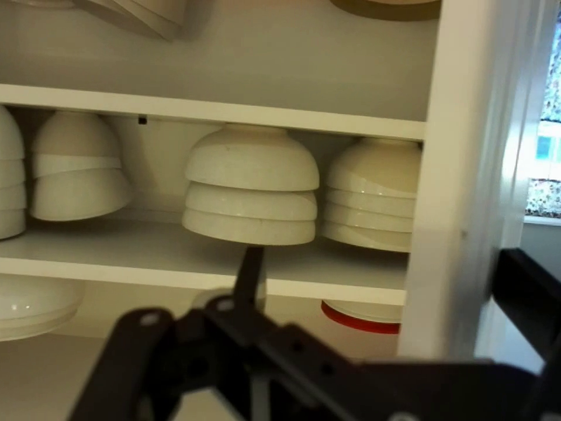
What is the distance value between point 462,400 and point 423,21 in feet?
2.402

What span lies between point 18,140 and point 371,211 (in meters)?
0.475

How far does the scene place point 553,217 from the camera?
8.753 ft

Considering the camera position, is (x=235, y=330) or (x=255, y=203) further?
(x=255, y=203)

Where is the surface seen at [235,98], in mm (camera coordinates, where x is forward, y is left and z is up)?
(734, 76, 190)

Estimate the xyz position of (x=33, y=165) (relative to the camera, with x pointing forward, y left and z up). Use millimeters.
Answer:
(616, 344, 63)

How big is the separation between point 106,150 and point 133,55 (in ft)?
0.608

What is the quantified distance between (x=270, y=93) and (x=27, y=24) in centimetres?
40.8

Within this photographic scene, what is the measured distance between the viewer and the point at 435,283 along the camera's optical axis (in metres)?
0.136

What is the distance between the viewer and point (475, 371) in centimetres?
9.1

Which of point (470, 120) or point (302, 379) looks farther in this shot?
point (470, 120)

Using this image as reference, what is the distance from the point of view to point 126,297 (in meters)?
0.772

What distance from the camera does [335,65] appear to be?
71.6 centimetres

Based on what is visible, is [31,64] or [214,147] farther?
[31,64]

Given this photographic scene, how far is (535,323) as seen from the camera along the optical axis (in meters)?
0.129

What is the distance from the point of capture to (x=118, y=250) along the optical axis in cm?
57.7

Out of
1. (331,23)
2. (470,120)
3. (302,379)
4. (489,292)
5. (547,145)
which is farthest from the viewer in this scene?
(547,145)

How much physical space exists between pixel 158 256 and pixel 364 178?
28.7cm

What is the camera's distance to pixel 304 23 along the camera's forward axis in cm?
70.5

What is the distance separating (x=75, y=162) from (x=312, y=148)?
344mm

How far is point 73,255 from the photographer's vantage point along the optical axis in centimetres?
54.2

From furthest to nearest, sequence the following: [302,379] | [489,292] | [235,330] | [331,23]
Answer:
[331,23] → [489,292] → [235,330] → [302,379]

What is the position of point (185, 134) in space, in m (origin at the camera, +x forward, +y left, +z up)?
(0.724, 0.158, 0.126)
